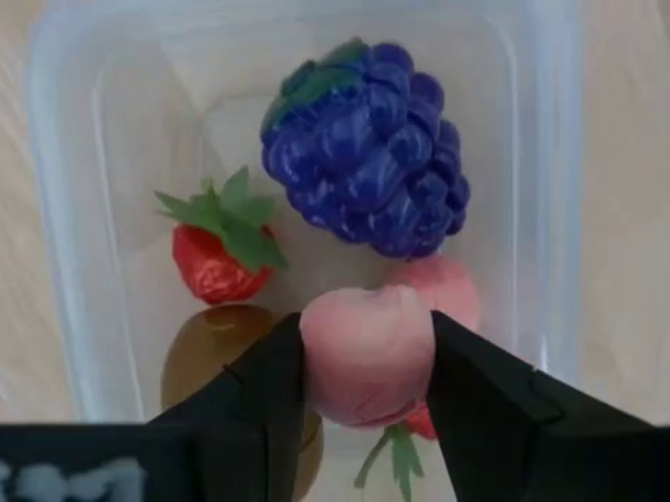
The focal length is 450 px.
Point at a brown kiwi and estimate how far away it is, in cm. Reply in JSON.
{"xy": [212, 349], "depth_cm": 13.0}
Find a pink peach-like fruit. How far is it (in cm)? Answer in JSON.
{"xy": [366, 349], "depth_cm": 8.5}
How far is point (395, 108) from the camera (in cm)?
10.4
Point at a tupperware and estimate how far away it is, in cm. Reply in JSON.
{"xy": [67, 265], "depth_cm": 17.3}
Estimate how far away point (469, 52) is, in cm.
14.3
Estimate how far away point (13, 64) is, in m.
0.159
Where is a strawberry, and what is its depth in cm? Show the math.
Position in the image: (217, 253)
Endpoints: (172, 253), (267, 227)
Span in the image = √((267 − 172)² + (253 − 227)²) = 98 px
Physical span ≈ 3.0 cm
Depth = focal length × physical span ÷ span in the image = 450 × 3.0 ÷ 98 = 13.8 cm
